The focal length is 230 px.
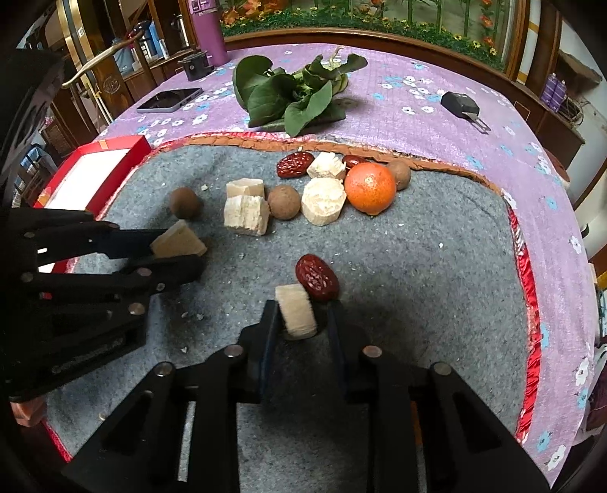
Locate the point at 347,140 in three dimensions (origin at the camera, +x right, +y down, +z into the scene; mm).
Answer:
(40, -95, 184)

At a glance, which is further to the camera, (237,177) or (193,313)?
(237,177)

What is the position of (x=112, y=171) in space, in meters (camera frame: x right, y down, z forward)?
(-0.205, -0.086, 0.182)

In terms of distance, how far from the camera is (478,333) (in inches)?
4.21

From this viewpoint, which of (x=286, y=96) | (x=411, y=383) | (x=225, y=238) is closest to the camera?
(x=411, y=383)

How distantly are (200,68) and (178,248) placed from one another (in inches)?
18.88

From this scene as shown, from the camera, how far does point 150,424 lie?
0.129 ft

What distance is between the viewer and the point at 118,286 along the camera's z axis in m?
0.073

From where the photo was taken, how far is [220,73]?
372 mm

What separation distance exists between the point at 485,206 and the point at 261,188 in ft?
0.578

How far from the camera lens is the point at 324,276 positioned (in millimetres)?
121

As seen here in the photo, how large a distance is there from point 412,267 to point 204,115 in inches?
12.27

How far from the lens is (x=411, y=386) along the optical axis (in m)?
0.060

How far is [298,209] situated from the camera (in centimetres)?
14.7

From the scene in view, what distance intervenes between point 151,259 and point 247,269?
0.059 m

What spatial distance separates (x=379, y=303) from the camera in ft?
0.411

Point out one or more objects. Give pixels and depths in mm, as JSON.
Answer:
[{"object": "red date", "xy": [317, 278], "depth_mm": 121}, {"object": "smaller chunk", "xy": [296, 317], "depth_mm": 106}]

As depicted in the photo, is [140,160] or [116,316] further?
[140,160]
